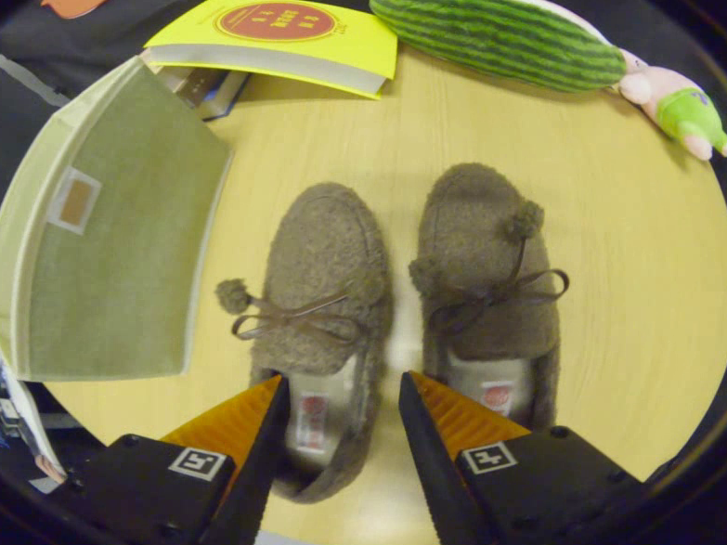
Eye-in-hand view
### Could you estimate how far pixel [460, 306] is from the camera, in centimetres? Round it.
approx. 15 cm

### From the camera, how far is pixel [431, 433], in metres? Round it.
approx. 0.09 m

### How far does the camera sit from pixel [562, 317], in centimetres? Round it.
approx. 19 cm

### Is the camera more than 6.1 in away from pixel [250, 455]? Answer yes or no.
no

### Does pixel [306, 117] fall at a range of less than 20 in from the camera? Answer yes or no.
yes

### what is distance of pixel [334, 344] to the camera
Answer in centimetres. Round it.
approx. 14 cm

